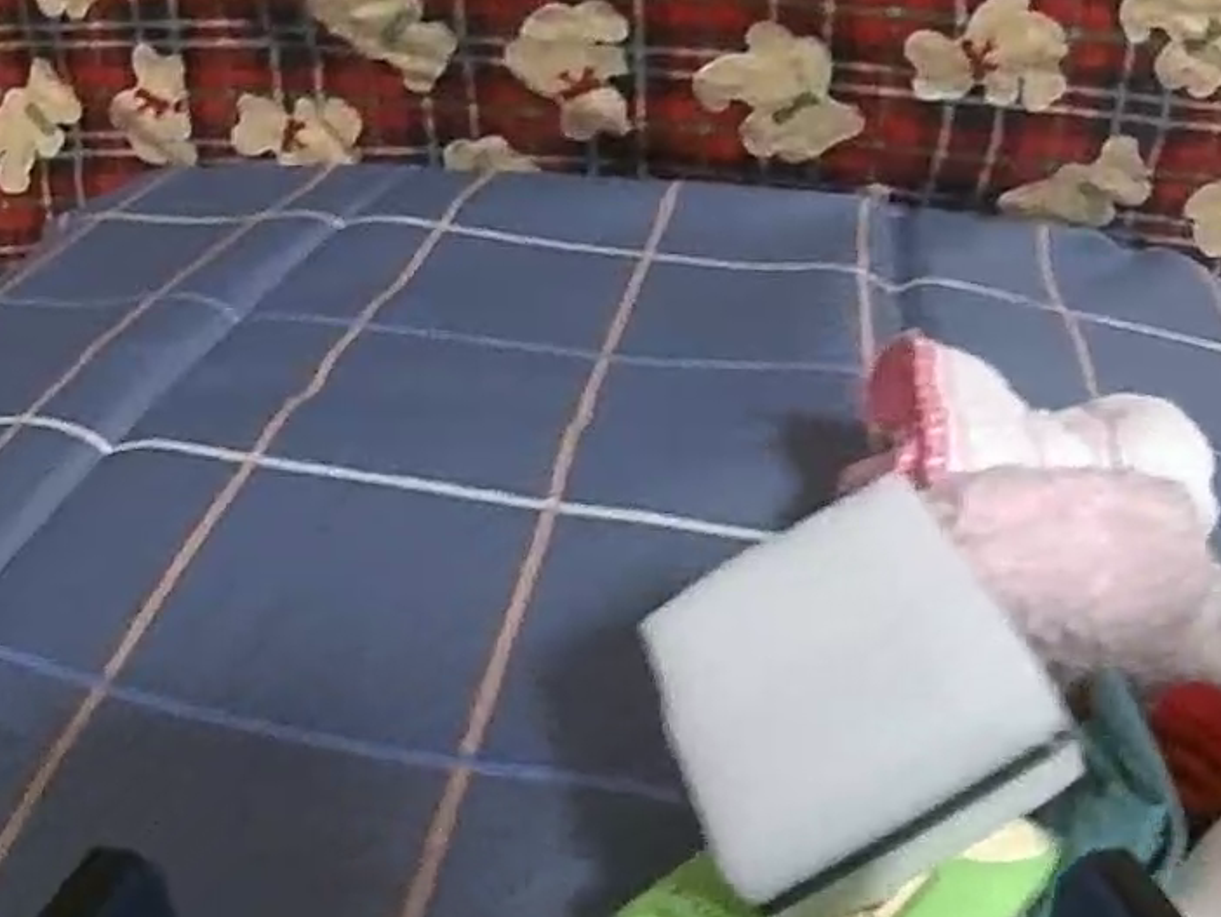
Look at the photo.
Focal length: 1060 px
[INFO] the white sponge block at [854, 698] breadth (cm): 5
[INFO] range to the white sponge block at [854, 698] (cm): 15
